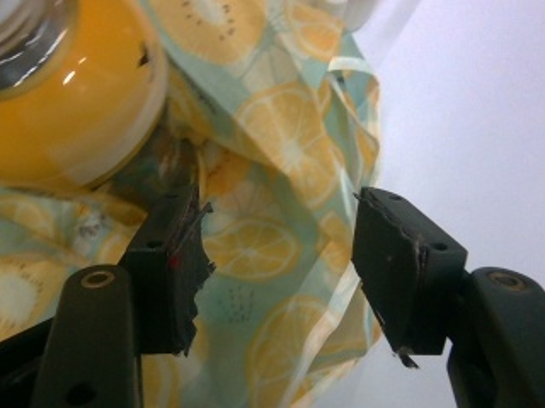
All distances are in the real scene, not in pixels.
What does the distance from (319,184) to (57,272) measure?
0.109 metres

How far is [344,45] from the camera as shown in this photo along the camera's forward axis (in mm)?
179

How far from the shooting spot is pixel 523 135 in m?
0.229

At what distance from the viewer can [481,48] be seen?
0.783 ft

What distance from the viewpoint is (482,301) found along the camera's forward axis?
0.066 m

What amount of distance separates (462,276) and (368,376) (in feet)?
0.460

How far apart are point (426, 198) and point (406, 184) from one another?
0.54 inches

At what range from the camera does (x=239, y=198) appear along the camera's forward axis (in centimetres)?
20.0

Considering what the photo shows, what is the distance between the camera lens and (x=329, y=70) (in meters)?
0.173

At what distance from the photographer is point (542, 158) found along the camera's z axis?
0.744ft

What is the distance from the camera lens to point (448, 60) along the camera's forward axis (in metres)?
0.236

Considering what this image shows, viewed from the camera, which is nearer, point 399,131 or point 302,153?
point 302,153

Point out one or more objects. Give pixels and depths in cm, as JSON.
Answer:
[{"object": "fruit-print cloth", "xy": [268, 247], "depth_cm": 17.4}, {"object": "orange bottle", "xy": [45, 109], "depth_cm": 7.2}]

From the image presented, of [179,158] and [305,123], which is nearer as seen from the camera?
[305,123]

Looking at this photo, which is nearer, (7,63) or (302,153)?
(7,63)

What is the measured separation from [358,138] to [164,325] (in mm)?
124

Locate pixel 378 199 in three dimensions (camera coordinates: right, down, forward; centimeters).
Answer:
(2.7, -0.1, 9.6)

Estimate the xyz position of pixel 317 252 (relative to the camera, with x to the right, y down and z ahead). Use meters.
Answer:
(0.019, 0.021, 0.163)
